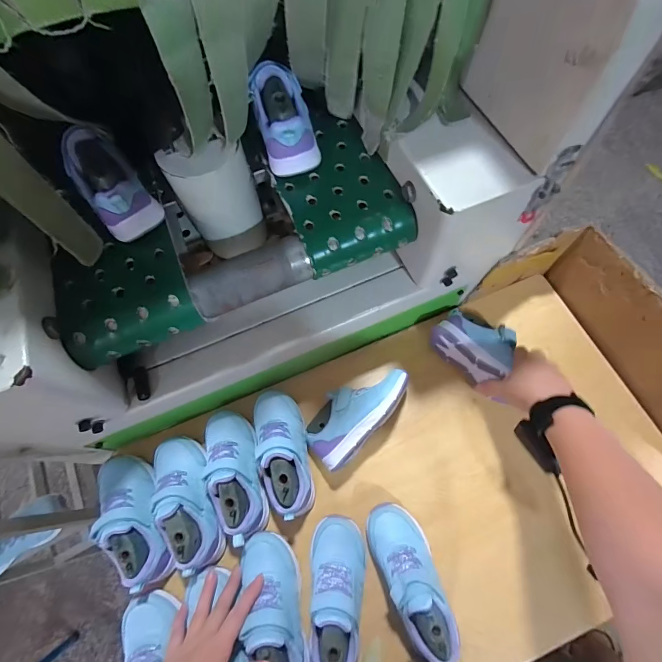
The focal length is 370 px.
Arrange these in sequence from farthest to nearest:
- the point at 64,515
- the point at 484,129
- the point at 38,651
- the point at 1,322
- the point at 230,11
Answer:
the point at 38,651 → the point at 64,515 → the point at 484,129 → the point at 1,322 → the point at 230,11

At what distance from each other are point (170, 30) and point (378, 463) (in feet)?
1.828

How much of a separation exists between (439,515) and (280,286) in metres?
0.408

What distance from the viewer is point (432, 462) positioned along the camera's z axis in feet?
1.854

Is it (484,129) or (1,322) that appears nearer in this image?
(1,322)

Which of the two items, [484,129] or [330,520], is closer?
[484,129]

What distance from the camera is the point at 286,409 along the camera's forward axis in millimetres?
561

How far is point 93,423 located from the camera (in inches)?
17.68

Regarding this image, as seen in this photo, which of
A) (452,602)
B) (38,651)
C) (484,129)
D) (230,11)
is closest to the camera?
(230,11)

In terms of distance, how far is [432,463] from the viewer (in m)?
0.564

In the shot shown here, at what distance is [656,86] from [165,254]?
2679mm

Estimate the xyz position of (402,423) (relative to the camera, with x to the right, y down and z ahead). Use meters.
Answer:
(0.115, 0.149, 0.589)

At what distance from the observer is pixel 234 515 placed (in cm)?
47.6

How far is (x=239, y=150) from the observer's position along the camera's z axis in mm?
430

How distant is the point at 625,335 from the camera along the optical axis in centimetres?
57.1

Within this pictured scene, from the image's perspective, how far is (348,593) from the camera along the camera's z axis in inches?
17.89

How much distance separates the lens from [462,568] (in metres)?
0.519

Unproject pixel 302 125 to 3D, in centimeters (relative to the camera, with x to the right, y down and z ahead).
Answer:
(-3.2, -23.5, 41.9)

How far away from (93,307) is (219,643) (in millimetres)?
400

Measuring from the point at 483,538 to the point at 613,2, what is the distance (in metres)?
0.596

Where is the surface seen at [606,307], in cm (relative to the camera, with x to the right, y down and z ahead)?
(44.2, -3.8, 58.7)

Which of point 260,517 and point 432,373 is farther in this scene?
point 432,373

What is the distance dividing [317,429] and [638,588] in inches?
14.78
